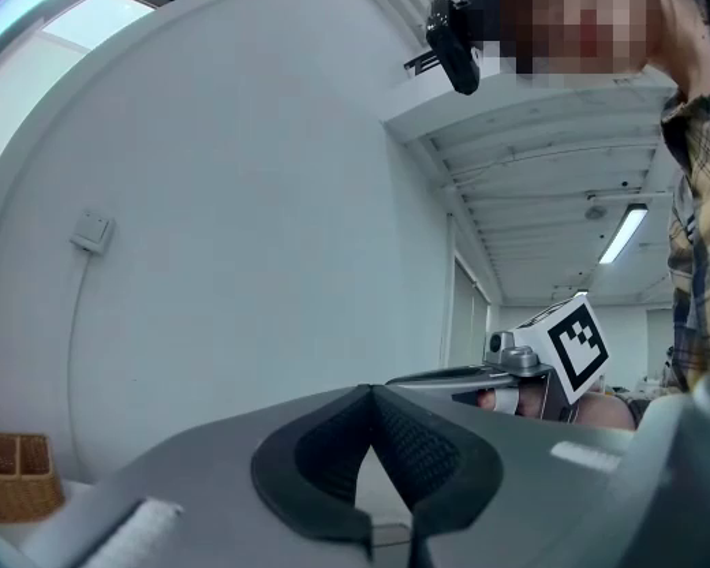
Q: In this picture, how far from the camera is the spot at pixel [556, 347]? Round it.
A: 11 centimeters
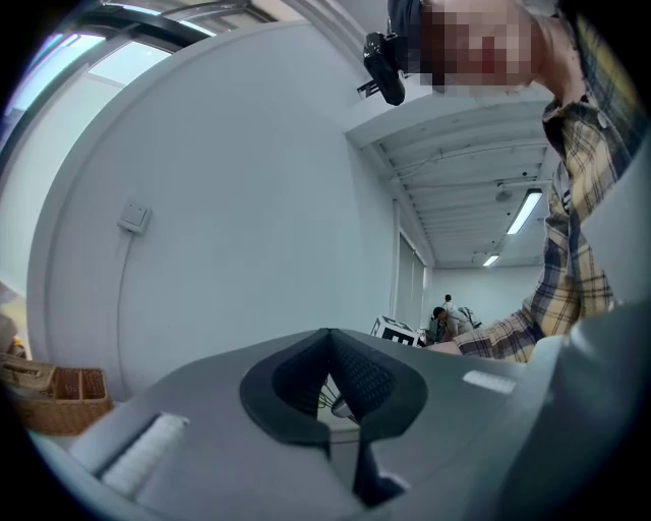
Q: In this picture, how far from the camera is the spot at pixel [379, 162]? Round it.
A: 132 centimeters
